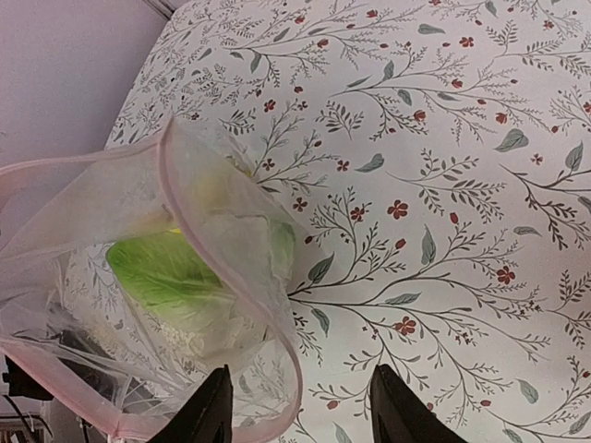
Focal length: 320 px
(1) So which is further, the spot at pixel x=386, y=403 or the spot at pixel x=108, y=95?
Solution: The spot at pixel x=108, y=95
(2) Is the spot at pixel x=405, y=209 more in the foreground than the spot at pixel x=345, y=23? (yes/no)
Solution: Yes
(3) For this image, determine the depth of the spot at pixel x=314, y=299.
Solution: Approximately 10.5 inches
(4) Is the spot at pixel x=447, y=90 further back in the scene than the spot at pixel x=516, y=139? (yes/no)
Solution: Yes
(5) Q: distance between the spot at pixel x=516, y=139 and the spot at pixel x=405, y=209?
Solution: Approximately 4.7 inches
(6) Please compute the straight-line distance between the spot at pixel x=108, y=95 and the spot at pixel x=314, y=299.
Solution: Approximately 24.2 inches
